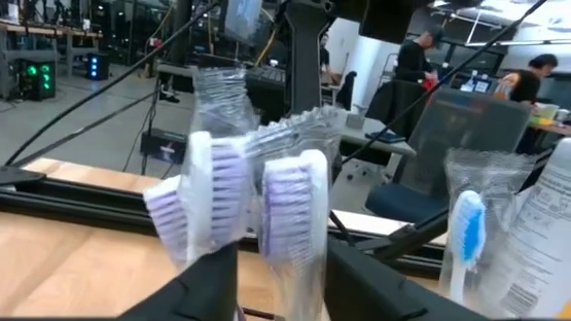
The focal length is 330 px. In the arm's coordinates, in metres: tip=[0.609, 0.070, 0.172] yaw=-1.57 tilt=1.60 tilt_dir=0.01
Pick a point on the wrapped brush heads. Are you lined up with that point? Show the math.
Wrapped brush heads: at (295, 210)
Going straight down, the gripper lands: below the image
Offset right in the image: about 0.001 m
Offset up in the image: about -0.009 m (as if seen from straight overhead; perspective puts the point's pixel above the landing spot)
Image right, in the arm's axes = (cos(yaw), sin(yaw)) = (cos(-1.57), sin(-1.57)) = (0.001, -1.000)
Image up, in the arm's axes = (-sin(yaw), cos(yaw)) = (1.000, 0.001)
Move = offset right * image right + offset up * image up = 0.001 * (0.001, -1.000) + (-0.009) * (1.000, 0.001) = (-0.009, -0.001) m
Target = tip + move = (0.609, 0.070) + (-0.009, -0.001) = (0.600, 0.069) m
Length of the move = sqrt((-0.009)^2 + (-0.001)^2) = 0.009 m
Lined up (within 0.02 m)? 0.009 < 0.02, so yes
